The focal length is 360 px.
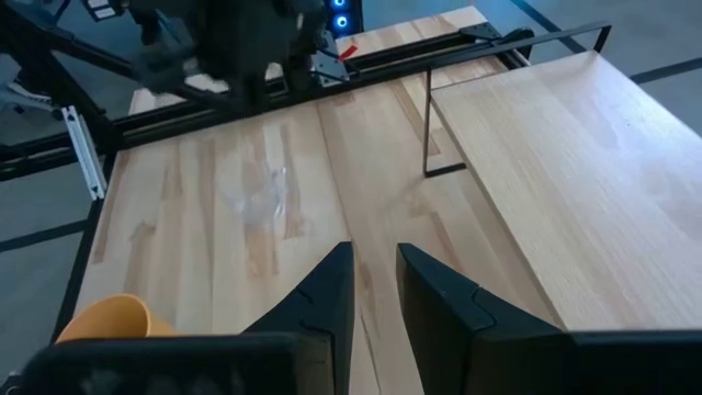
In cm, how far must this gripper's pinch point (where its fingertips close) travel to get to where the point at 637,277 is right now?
24.1

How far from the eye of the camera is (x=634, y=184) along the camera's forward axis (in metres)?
0.294

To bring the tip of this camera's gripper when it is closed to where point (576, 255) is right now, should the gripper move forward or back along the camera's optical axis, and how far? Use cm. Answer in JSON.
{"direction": "forward", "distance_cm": 15.7}

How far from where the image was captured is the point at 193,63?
0.319m

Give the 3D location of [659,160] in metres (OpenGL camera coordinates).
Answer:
(0.267, 0.033, -0.305)

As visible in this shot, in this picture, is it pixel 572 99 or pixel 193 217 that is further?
pixel 193 217

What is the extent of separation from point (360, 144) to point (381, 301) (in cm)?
26.2

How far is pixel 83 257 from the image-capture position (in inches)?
20.34

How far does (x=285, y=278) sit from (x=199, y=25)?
0.295 meters

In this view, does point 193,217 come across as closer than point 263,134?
Yes

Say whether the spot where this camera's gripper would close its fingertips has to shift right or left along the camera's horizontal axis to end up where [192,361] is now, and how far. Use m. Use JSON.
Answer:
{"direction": "left", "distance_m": 0.026}

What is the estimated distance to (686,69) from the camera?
5.314ft

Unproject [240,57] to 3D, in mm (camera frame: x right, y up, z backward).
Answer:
(-99, 127, -322)

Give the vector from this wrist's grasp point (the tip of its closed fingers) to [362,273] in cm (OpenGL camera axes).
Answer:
(0.5, -7.5, -33.4)

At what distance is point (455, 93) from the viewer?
1.297 ft

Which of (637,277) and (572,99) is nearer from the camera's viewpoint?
(637,277)

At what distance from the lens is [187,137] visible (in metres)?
0.650

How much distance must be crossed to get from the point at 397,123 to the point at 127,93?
522mm

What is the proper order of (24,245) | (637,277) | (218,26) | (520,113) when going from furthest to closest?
(24,245) > (520,113) > (218,26) > (637,277)

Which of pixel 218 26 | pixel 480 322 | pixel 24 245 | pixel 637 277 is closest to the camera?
pixel 480 322

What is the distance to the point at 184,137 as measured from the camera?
0.651 metres

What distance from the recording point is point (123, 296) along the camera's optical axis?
1.075 feet

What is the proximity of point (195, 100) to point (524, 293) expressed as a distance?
22.71 inches

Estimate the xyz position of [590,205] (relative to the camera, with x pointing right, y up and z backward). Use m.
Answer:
(0.196, -0.006, -0.289)

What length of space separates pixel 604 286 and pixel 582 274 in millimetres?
15

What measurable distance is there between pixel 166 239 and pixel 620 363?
566 millimetres

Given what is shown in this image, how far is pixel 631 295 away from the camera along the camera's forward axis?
0.798 feet
